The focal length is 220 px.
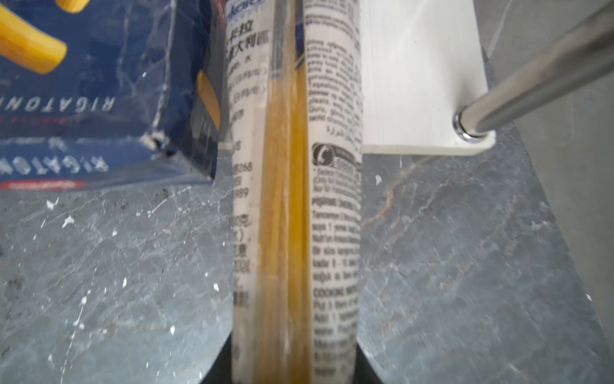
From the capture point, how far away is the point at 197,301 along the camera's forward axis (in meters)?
0.204

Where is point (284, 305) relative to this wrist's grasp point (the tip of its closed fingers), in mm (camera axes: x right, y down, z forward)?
(-2, -22, -36)

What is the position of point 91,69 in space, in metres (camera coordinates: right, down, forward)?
(-0.096, -0.055, 0.102)

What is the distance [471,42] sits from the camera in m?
0.193

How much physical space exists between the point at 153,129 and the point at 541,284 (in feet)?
1.195

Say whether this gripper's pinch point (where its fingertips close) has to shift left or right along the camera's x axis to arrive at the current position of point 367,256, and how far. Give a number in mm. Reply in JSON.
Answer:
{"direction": "right", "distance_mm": 76}

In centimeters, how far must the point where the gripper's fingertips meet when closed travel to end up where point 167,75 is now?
11.6

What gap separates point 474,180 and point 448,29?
148mm

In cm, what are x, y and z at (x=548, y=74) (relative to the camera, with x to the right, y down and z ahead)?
(14.1, -6.1, 11.9)

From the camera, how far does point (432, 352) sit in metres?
0.207

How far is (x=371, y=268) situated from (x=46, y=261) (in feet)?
1.027

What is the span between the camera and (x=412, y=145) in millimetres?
174

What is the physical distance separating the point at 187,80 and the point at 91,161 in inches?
2.11

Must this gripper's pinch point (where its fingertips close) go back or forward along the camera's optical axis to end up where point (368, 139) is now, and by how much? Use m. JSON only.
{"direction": "forward", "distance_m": 0.078}

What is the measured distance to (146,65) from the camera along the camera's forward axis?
0.328ft

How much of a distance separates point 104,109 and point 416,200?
261mm

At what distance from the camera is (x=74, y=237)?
0.207 metres

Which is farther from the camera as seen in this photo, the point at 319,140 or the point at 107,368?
the point at 107,368

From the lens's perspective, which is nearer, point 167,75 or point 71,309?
point 167,75

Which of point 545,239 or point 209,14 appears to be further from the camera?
point 545,239

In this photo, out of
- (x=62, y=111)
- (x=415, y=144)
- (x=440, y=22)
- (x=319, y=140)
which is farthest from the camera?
(x=440, y=22)

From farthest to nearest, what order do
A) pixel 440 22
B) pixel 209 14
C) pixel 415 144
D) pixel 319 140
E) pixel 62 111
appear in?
pixel 440 22, pixel 415 144, pixel 209 14, pixel 62 111, pixel 319 140

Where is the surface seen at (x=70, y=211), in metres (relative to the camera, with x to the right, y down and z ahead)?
(-0.220, 0.017, 0.211)

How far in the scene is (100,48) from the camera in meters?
0.105

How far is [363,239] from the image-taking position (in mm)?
222

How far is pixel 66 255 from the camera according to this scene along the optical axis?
0.204m

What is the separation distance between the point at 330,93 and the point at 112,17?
0.395ft
